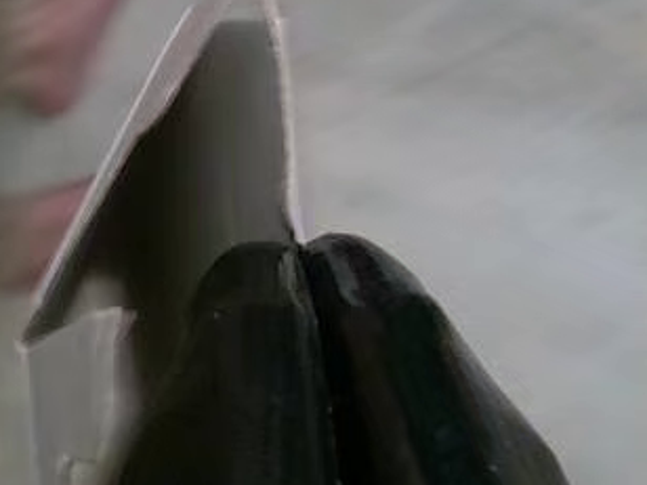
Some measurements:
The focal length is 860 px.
In the real scene, the point at <59, 133> and the point at <412, 385> are separated by 81.8 centimeters, point to point.
The point at <274, 339> lies at roughly 6.9 centimeters from the camera.
Looking through the camera, the point at <507, 97> is about 78.9 centimeters away.
The vector from the point at <465, 372> to the point at <274, 339> has a length of 1.6 centimeters.
